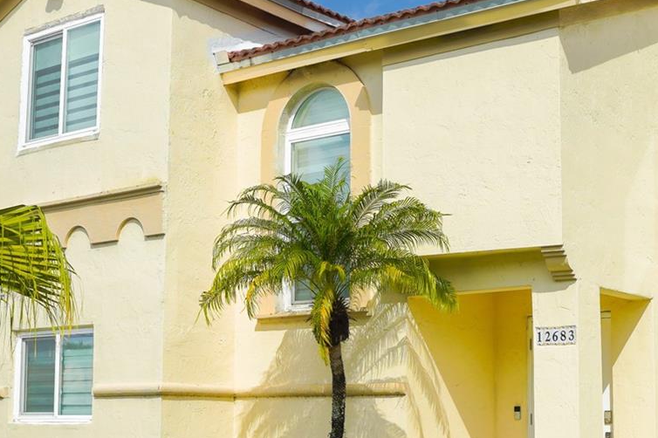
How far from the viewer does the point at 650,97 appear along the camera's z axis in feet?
41.0

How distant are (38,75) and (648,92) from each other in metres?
8.07

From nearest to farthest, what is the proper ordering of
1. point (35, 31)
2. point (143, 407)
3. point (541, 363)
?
point (541, 363) → point (143, 407) → point (35, 31)

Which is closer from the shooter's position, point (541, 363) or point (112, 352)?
point (541, 363)

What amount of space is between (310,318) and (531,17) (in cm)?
396

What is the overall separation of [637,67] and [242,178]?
5012 mm

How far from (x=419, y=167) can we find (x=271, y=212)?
5.31ft

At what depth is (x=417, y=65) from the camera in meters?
12.3

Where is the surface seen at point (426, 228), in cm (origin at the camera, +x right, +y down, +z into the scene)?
(99, 9, 1152)

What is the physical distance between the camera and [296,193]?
1202cm

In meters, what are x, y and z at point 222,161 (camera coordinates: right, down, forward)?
(-1.30, -0.69, 14.23)

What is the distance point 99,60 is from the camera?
14703mm

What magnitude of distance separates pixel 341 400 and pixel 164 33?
5.04 meters

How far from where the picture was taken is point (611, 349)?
12.3 metres

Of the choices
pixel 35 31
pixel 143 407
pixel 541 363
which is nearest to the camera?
pixel 541 363

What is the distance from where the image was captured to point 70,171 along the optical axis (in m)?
14.8

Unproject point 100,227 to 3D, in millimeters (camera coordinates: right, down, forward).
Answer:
(-2775, 113, 14213)

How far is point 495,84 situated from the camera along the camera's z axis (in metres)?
11.6

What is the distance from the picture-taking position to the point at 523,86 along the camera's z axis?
11.3 metres

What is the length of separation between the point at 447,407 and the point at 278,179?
314cm

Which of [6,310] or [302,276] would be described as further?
[6,310]

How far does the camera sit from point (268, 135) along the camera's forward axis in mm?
14079

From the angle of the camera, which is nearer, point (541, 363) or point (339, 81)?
point (541, 363)
